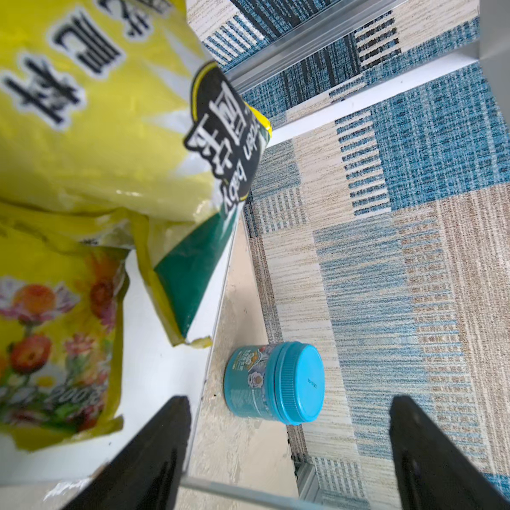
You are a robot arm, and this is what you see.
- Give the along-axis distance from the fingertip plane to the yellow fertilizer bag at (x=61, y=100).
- Estimated 6 mm.
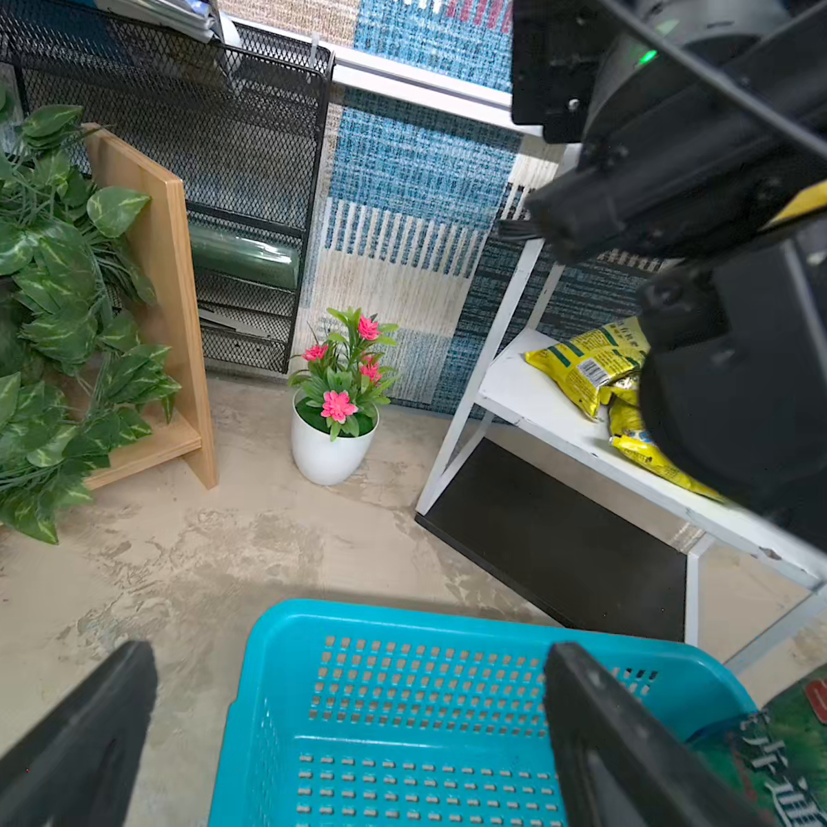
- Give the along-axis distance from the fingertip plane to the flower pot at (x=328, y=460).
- Estimated 366 mm.
